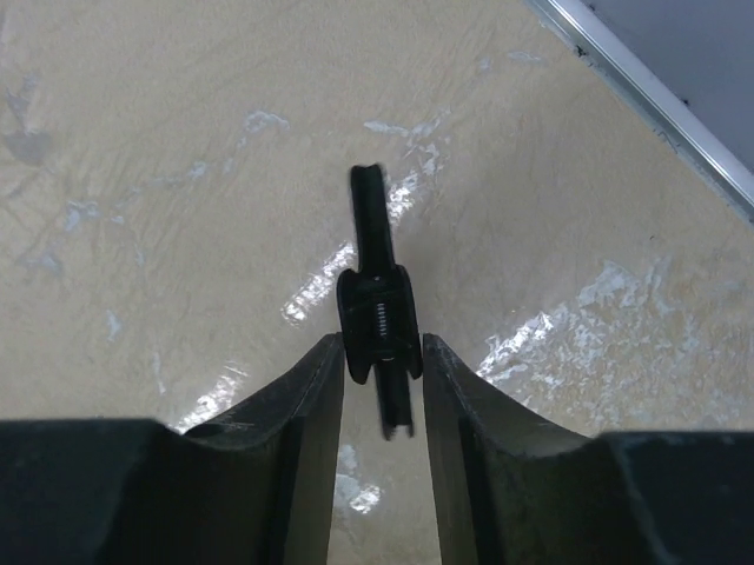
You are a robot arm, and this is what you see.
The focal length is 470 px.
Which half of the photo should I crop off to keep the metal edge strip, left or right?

left

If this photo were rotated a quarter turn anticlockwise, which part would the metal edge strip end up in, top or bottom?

top

